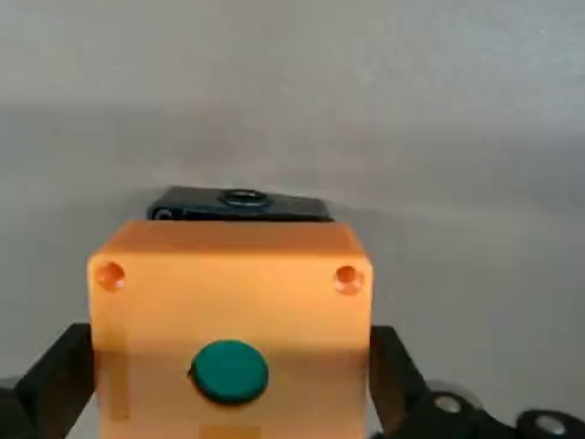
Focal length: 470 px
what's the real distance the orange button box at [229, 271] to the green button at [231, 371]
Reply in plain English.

About 2.9 centimetres, straight-line.

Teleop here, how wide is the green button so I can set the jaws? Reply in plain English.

Around 2.2 centimetres, I'd say.

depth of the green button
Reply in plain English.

It's 12.9 centimetres away.

